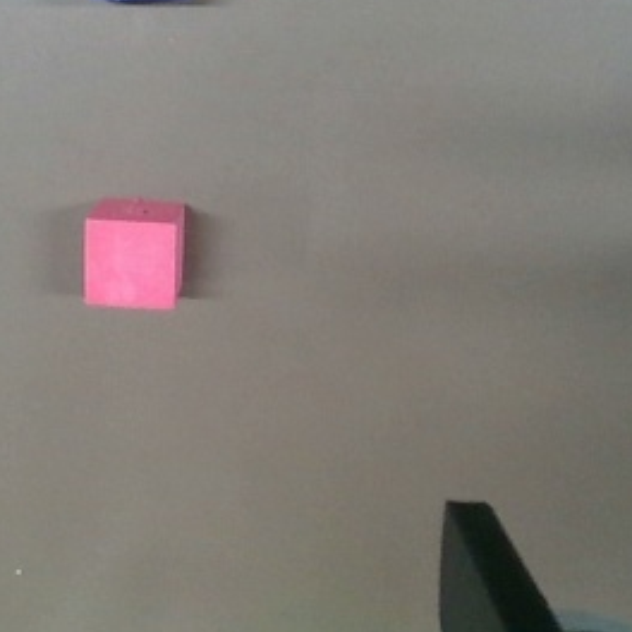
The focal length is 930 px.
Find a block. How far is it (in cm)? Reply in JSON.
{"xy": [132, 235], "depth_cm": 60.3}
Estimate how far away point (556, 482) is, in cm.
69.1
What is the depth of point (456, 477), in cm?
69.3
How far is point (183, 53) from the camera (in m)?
0.64
